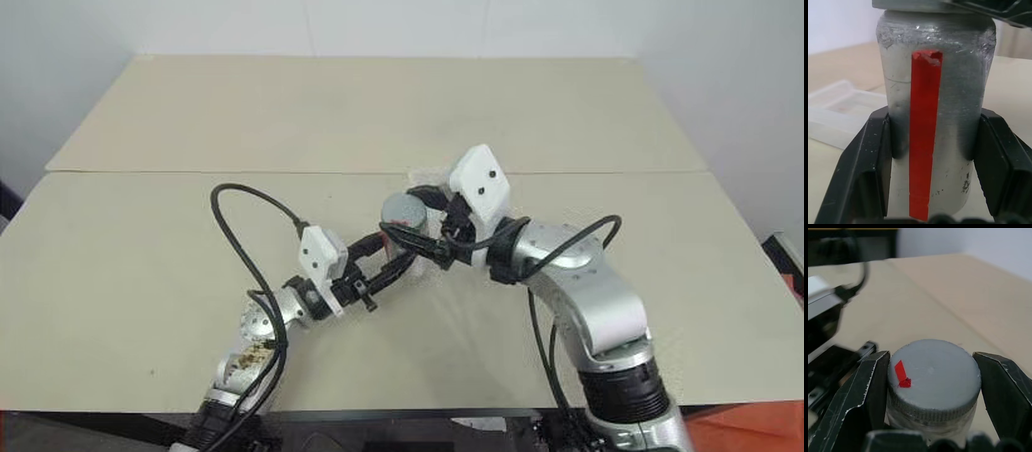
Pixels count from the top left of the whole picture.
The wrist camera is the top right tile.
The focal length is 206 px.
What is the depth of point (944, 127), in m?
0.072
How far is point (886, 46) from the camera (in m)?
0.069
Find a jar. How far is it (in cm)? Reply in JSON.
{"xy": [934, 115], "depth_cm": 6.7}
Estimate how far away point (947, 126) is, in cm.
7.2
